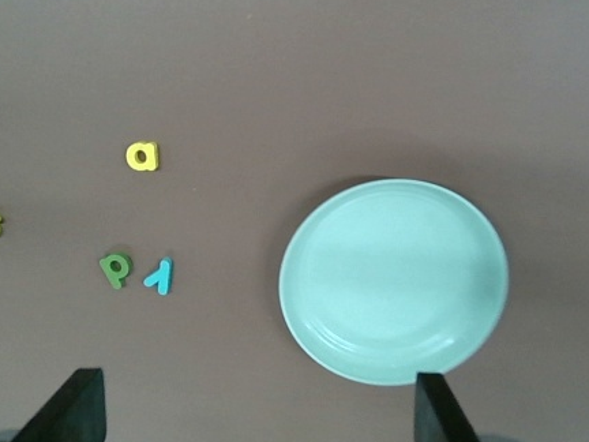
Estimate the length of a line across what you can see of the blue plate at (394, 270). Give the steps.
Physical size ≈ 19.9 cm
Edges: (286, 317), (502, 245)
Size in pixels = √((502 - 286)² + (317 - 245)²) = 228 px
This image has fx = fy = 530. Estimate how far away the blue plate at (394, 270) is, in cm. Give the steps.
Depth = focal length × physical size / size in pixels = 530 × 19.9 / 228 = 46.3 cm
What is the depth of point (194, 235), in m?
0.478
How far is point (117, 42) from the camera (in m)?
0.431
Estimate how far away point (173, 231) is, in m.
0.477
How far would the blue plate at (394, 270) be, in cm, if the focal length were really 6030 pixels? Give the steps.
Depth = focal length × physical size / size in pixels = 6030 × 19.9 / 228 = 526.3 cm
